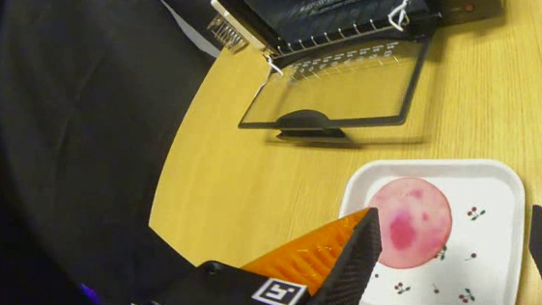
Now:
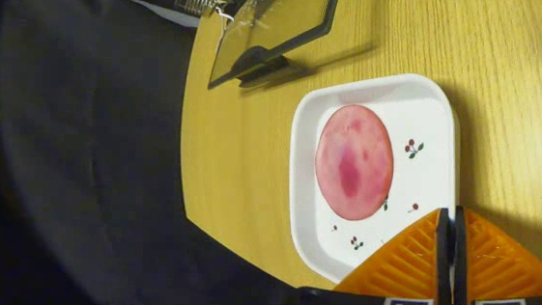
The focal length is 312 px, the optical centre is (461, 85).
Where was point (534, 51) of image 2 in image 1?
out of view
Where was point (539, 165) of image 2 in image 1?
out of view
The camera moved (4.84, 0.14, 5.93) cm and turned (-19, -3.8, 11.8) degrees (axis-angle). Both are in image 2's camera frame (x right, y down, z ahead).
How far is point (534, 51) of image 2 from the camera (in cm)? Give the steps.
In image 1: out of view, so can't triangulate
Depth by eye ≈ 15.3 cm
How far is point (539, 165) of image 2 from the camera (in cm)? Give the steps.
In image 1: out of view, so can't triangulate
Depth by eye ≈ 14.1 cm
